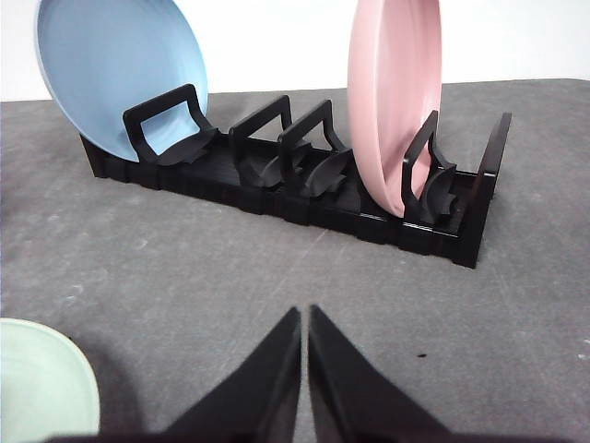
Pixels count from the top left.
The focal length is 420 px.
Give me the range from the camera to the pink dish seen at (395, 97).
[A] 165 mm
[B] 245 mm
[C] 363 mm
[C] 363 mm
What distance is the surface at (396, 101) from the camera at?
[A] 735 mm
[B] 1473 mm
[C] 367 mm
[C] 367 mm
How far is the surface at (327, 293) away from the pink dish seen at (395, 97)?
[A] 183 mm
[B] 94 mm
[C] 49 mm
[D] 353 mm
[A] 183 mm
distance camera the surface at (429, 48)
[A] 380 mm
[B] 207 mm
[A] 380 mm
Of the two, the surface at (111, 299) and the surface at (33, 375), which is closest to the camera?
[A] the surface at (33, 375)
[B] the surface at (111, 299)
[A] the surface at (33, 375)
Between the surface at (327, 293) and the surface at (138, 144), what's closest to the camera?
[A] the surface at (327, 293)
[B] the surface at (138, 144)
[A] the surface at (327, 293)
Depth reading at the surface at (418, 91)?
[A] 391 mm
[B] 217 mm
[C] 121 mm
[A] 391 mm
